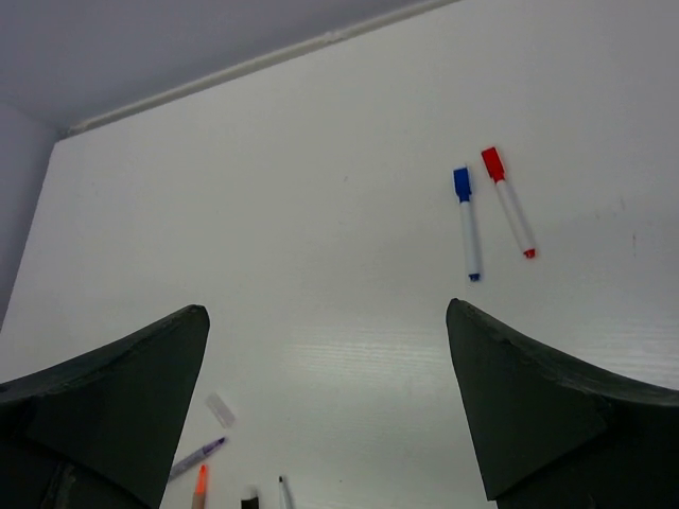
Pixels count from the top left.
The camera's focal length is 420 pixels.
Question: Which way, right or left, should the blue-capped pen near (x=460, y=175) be pushed, as seen from the camera, to bring it to the middle of the picture? Format: JSON
Answer: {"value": "left"}

Question: Scanning the image from left to right, would you reach the blue-capped pen near (x=460, y=175) before or after the gripper? Format: JSON
Answer: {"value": "after"}

Question: To tow the orange pen near (x=202, y=487) closer to the centre of the photo, which side of it should the rope be tied to, left or right? Format: JSON
Answer: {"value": "right"}

Question: Suppose the image is a map with north at the bottom. Is the orange pen near (x=202, y=487) north of the blue-capped pen near (x=460, y=175)? Format: JSON
Answer: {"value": "yes"}

